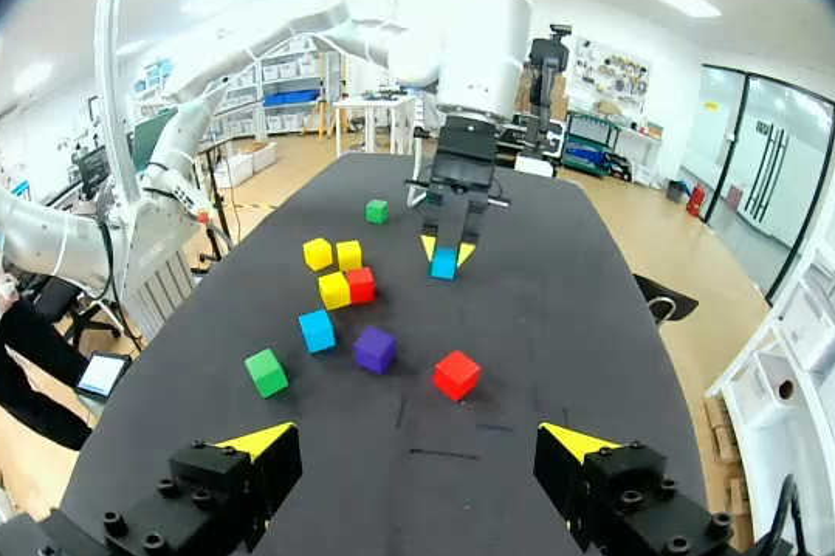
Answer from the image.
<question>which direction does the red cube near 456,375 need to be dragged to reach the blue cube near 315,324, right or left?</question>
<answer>left</answer>
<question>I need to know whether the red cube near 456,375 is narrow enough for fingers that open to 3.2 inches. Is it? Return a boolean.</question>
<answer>true</answer>
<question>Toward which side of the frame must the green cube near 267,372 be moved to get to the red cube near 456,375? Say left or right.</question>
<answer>right</answer>
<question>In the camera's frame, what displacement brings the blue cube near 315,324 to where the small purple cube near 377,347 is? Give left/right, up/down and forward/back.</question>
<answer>right: 2.7 inches; down: 0.8 inches; back: 0.6 inches</answer>
